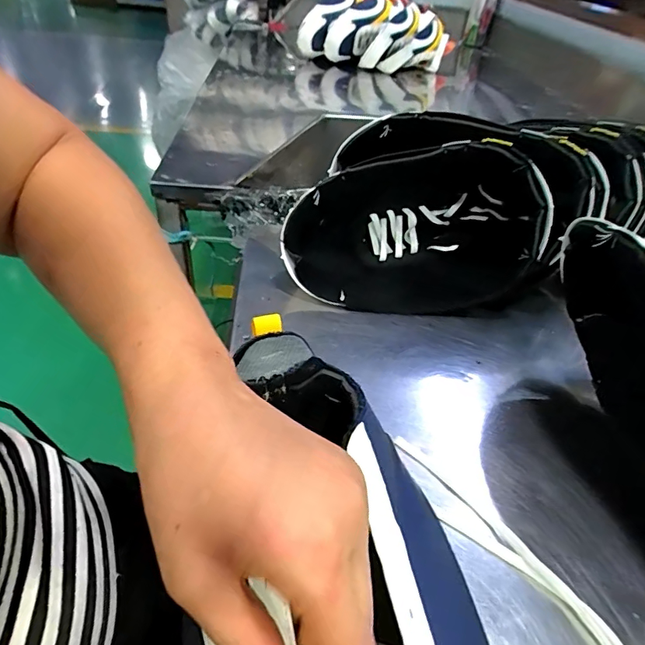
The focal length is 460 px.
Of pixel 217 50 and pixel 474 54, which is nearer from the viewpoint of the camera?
pixel 474 54

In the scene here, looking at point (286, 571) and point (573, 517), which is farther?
point (573, 517)

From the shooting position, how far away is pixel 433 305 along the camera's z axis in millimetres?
425

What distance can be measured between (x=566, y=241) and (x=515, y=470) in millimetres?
175

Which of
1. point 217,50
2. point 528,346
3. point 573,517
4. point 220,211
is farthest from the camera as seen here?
point 217,50

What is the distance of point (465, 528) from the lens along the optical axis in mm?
271

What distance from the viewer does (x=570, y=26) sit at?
1.102 metres

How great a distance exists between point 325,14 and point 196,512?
4.164ft

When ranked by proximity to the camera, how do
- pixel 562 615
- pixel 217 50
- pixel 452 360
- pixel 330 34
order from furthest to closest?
pixel 217 50
pixel 330 34
pixel 452 360
pixel 562 615

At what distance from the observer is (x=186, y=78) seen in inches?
74.36

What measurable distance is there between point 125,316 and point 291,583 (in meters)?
0.123

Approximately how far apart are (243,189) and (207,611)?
48.8 centimetres

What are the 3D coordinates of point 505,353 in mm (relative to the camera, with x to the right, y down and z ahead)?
(160, 28, 399)

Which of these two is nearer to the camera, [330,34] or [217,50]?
[330,34]

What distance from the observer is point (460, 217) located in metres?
0.473

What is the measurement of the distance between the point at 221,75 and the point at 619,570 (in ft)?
6.684

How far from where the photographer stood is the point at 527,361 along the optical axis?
0.401m

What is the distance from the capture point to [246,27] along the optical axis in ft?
5.305

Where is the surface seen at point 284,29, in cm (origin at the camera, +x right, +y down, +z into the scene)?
(-13.6, -105.9, 165.0)

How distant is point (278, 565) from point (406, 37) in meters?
1.216

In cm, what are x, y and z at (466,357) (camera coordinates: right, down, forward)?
(12.1, 2.9, 38.2)

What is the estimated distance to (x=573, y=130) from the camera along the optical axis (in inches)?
16.74

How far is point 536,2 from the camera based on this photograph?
1.288 metres
